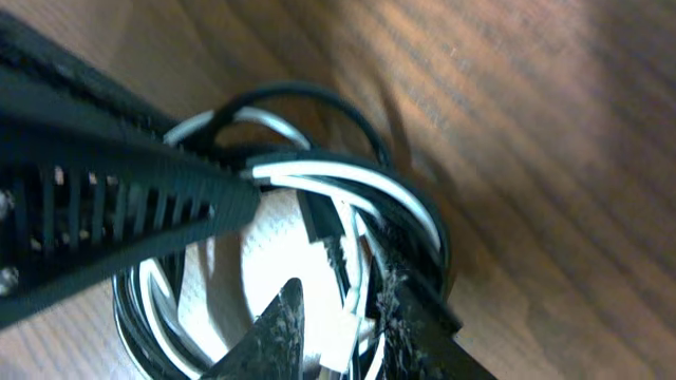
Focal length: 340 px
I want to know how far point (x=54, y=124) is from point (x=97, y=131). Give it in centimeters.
0.8 cm
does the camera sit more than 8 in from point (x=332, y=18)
no
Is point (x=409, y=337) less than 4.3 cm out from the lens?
no
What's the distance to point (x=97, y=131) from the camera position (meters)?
0.073 m
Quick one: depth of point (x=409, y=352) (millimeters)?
65 mm
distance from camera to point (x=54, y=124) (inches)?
2.6 in
